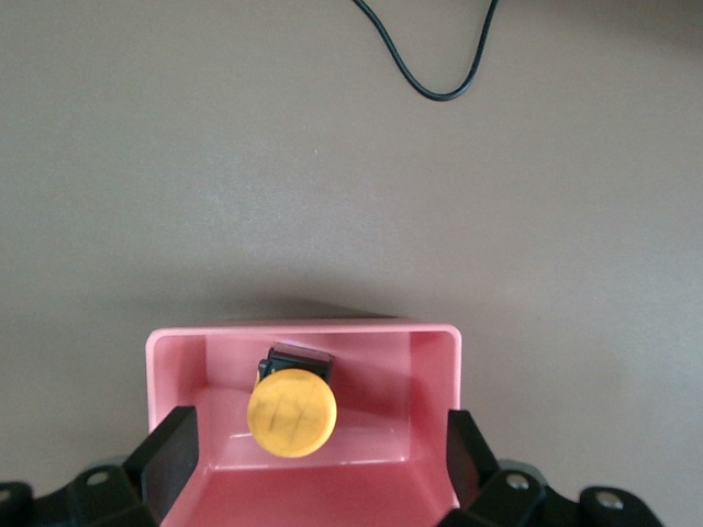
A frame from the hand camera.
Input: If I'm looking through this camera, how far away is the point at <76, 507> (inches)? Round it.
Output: 4 in
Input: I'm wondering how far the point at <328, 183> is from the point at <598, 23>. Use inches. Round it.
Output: 8 in
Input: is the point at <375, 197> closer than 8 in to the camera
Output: no
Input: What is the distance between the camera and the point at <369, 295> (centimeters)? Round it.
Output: 27 cm
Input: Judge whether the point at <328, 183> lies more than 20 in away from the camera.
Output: no
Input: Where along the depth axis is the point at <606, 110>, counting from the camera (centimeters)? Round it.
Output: 28 cm
